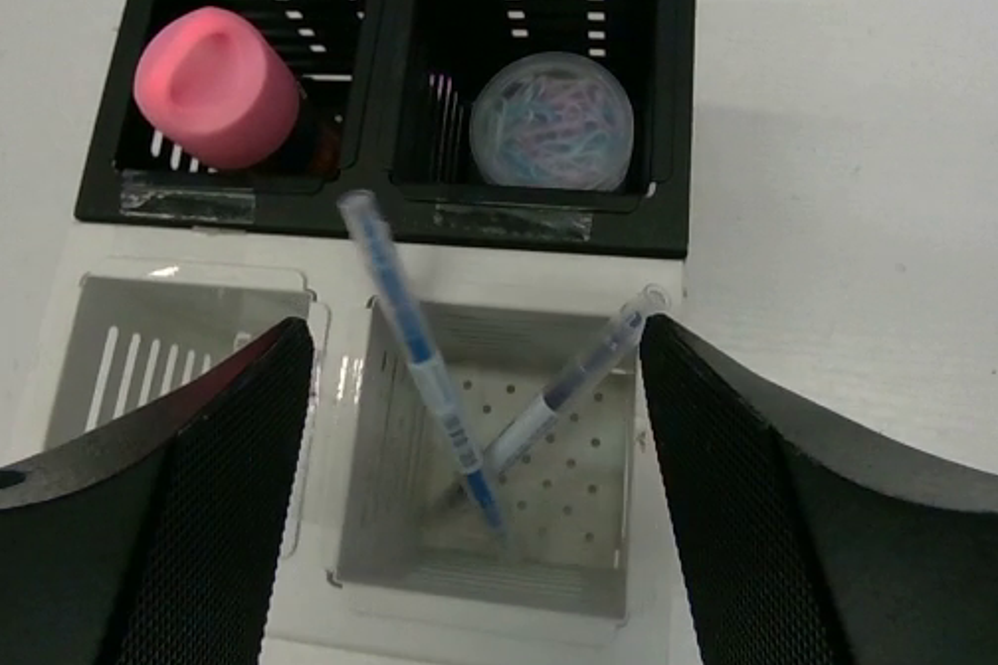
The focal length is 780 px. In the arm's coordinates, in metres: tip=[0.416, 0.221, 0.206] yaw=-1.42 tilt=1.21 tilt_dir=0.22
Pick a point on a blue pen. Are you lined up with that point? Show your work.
Blue pen: pixel (369, 230)
Where the gripper would land if lowered vertically: (532, 383)
Gap right in the picture ~ -0.035 m
Gap up in the picture ~ 0.034 m
Picture right, in the arm's axes = (cos(yaw), sin(yaw)) = (cos(-1.42), sin(-1.42)) = (0.150, -0.989)
Picture up, in the arm's axes = (-sin(yaw), cos(yaw)) = (0.989, 0.150)
Move = gap right * picture right + gap up * picture up = -0.035 * (0.150, -0.989) + 0.034 * (0.989, 0.150) = (0.028, 0.040) m
New position = tip + move = (0.416, 0.221) + (0.028, 0.040) = (0.444, 0.261) m
Length of the move = sqrt(0.028**2 + 0.040**2) = 0.049 m
Lined up (within 0.02 m)? 0.049 >= 0.02, so no
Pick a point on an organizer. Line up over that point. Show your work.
Organizer: pixel (395, 18)
Where the gripper would land if lowered vertically: (532, 383)
Gap right in the picture ~ -0.037 m
Gap up in the picture ~ 0.110 m
Picture right, in the arm's axes = (cos(yaw), sin(yaw)) = (cos(-1.42), sin(-1.42)) = (0.150, -0.989)
Picture up, in the arm's axes = (-sin(yaw), cos(yaw)) = (0.989, 0.150)
Move = gap right * picture right + gap up * picture up = -0.037 * (0.150, -0.989) + 0.110 * (0.989, 0.150) = (0.103, 0.053) m
New position = tip + move = (0.416, 0.221) + (0.103, 0.053) = (0.519, 0.274) m
Length of the move = sqrt(0.103**2 + 0.053**2) = 0.116 m
Lined up to begin with (within 0.02 m)? 0.116 >= 0.02, so no
